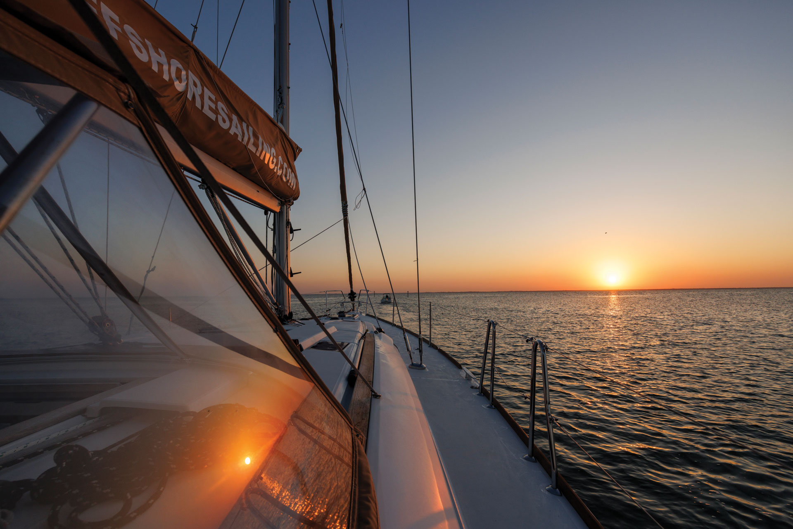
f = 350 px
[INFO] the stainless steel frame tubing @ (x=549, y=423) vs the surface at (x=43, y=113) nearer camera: the surface at (x=43, y=113)
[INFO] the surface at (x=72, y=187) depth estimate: 0.633 meters
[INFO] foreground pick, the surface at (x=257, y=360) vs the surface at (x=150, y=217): the surface at (x=150, y=217)
